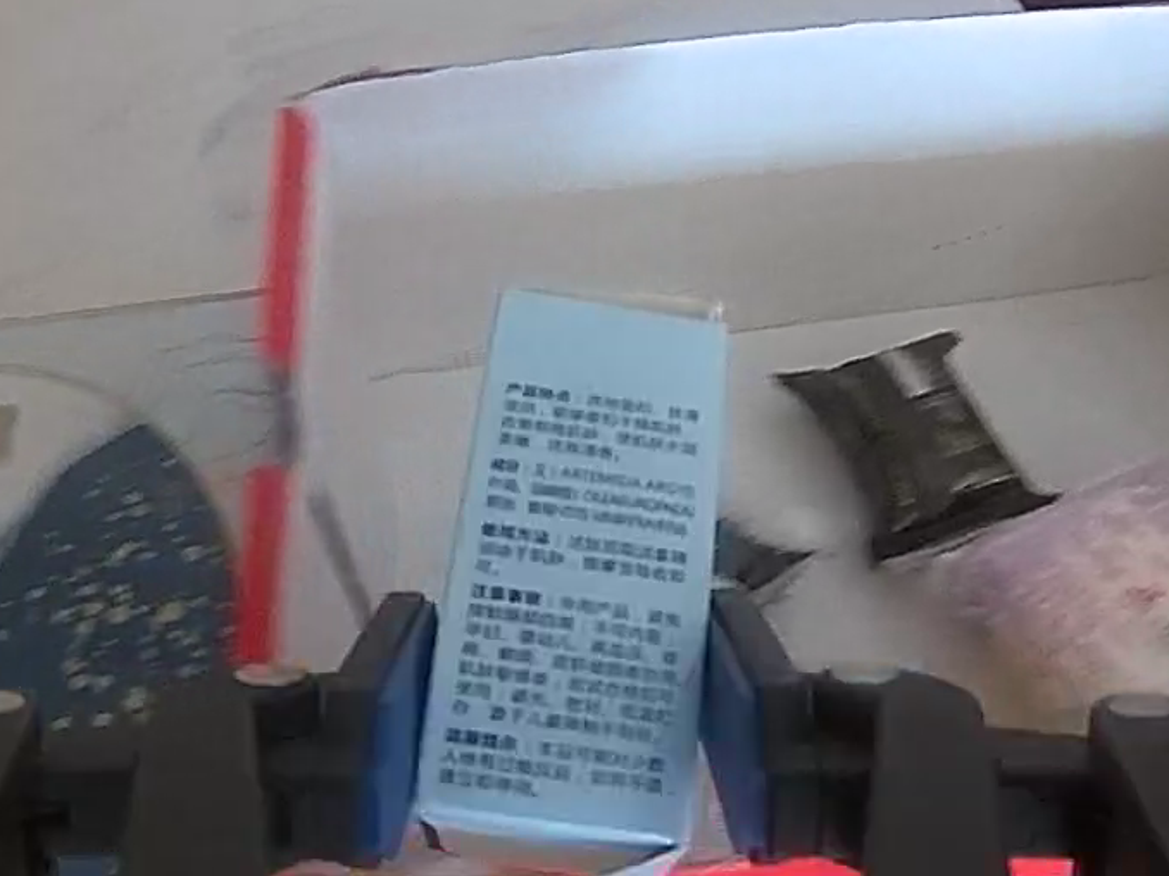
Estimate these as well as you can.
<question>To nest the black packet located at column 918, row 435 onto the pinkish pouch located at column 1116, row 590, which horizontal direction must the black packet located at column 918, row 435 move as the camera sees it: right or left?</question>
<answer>right</answer>
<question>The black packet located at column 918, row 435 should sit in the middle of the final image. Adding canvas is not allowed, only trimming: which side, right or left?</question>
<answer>left</answer>
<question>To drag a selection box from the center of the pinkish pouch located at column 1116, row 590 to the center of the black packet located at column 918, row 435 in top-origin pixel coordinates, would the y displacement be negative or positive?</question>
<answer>negative</answer>
